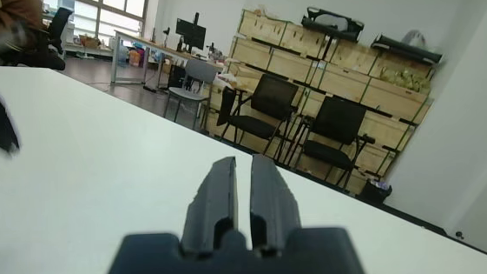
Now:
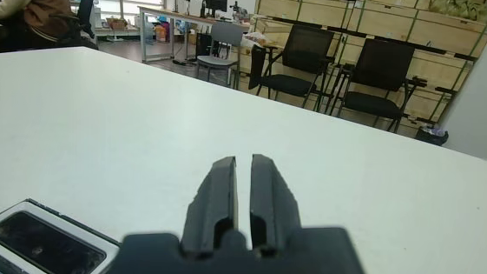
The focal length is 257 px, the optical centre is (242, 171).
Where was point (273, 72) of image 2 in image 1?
[242, 113]
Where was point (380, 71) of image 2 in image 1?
[336, 126]
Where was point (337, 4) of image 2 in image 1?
[303, 62]
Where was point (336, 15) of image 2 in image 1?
[301, 71]
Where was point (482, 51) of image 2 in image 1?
[422, 119]
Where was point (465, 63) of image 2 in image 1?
[408, 128]
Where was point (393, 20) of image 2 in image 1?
[349, 83]
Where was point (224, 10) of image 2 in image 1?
[200, 48]
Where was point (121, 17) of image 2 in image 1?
[95, 37]
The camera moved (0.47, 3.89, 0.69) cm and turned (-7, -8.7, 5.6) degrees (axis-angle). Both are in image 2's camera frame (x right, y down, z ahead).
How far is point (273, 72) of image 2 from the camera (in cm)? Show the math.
Match in image 1: (242, 113)
Lens distortion: small
Corrected for the turn = (242, 113) rotated by (7, 8.7, -5.6) degrees = (274, 76)
Shift in y = 76 − 72 = 4 px, too small to triangulate
Estimated depth ≈ 285.6 cm
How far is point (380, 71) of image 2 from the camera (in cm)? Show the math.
Match in image 1: (336, 126)
Lens distortion: small
Corrected for the turn = (336, 126) rotated by (7, 8.7, -5.6) degrees = (380, 76)
Shift in y = 76 − 71 = 5 px, too small to triangulate
Estimated depth ≈ 234.4 cm
